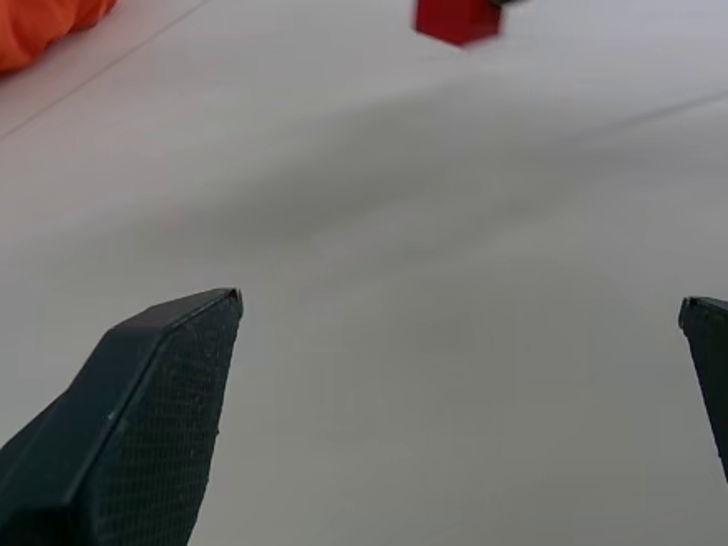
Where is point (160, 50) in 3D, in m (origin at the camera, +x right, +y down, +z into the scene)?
(-0.145, -0.159, 0.476)

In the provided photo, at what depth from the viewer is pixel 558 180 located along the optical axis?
1.009 ft

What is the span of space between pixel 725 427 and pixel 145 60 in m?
0.463

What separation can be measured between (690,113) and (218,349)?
345 mm

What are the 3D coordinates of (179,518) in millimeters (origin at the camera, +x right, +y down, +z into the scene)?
(-21, 28, 77)

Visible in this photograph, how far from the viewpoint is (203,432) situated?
8.5cm

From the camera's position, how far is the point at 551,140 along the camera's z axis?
1.100ft

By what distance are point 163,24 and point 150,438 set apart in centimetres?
50.6

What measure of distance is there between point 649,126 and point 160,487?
340mm

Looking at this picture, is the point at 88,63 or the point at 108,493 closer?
the point at 108,493

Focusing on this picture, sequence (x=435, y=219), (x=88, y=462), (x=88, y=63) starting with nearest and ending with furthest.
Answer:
(x=88, y=462) → (x=435, y=219) → (x=88, y=63)

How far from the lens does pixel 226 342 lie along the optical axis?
0.321 feet

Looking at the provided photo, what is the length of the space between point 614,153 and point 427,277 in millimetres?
134

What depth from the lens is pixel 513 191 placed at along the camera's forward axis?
30.3 centimetres

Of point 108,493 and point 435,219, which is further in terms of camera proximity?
point 435,219

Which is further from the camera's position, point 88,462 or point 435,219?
point 435,219

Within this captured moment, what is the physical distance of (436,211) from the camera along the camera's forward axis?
29.5 centimetres

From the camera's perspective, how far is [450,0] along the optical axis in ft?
1.006

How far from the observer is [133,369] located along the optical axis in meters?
0.071

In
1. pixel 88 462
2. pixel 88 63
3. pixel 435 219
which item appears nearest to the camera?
pixel 88 462

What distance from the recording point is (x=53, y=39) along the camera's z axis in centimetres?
45.5

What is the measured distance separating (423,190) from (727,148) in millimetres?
162

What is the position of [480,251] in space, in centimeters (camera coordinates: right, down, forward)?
(4.9, -0.9, 27.3)
